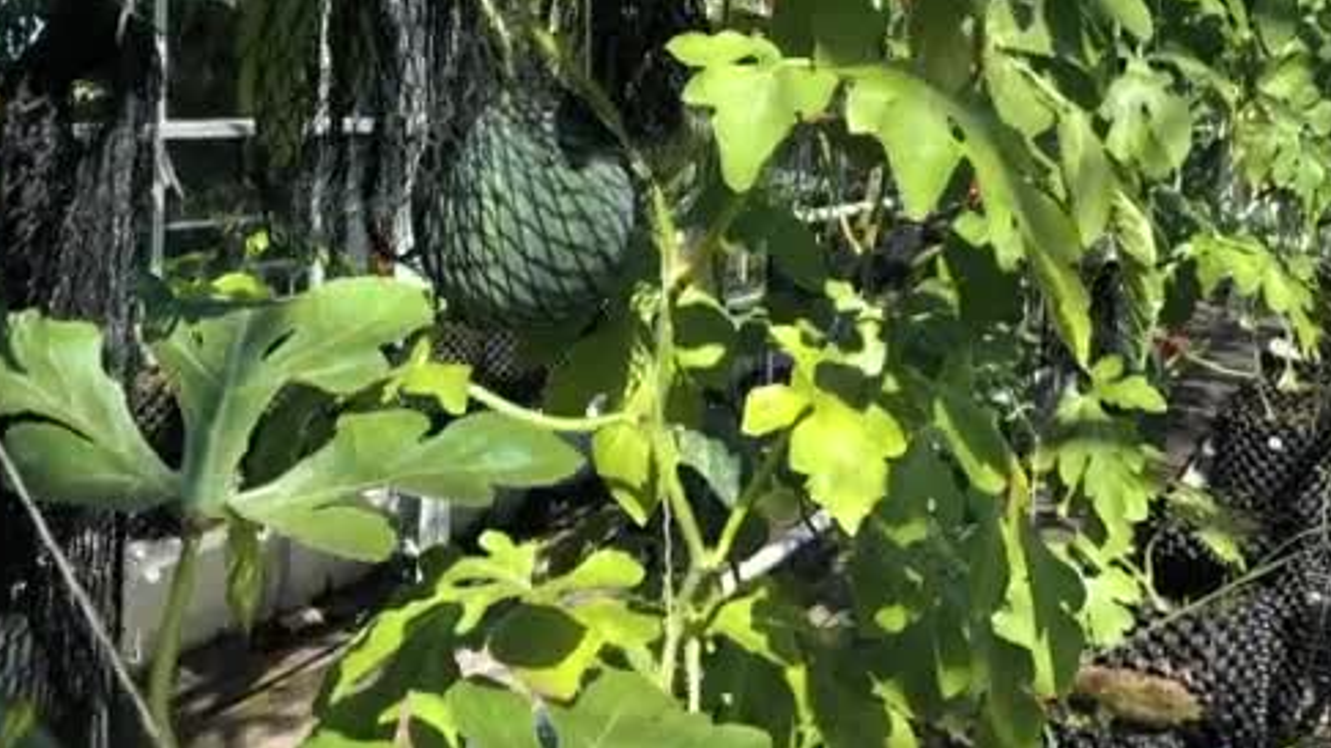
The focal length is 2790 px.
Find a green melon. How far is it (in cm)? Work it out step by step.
Position in the image: (527, 215)
Edge pixels: (491, 324), (560, 102)
Size in the image = √((560 − 491)² + (324 − 102)²) = 232 px
Physical size ≈ 18.0 cm
Distance = focal length × physical size / size in the image = 2790 × 18.0 / 232 = 216.5 cm
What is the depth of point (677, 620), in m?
2.320
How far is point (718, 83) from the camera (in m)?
2.135
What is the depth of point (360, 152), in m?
2.221
